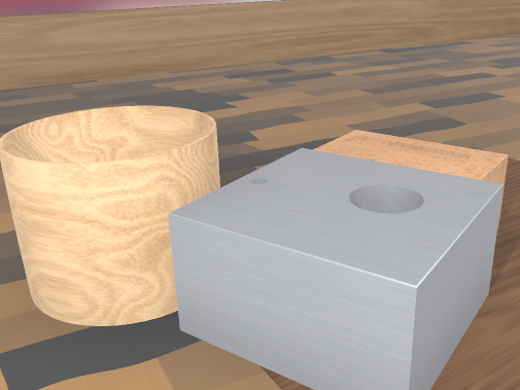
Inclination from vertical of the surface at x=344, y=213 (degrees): 90
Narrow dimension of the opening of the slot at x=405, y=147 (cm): 2
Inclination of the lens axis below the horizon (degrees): 22
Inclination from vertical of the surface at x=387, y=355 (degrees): 0
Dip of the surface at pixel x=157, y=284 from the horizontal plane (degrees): 89
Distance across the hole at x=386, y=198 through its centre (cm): 3
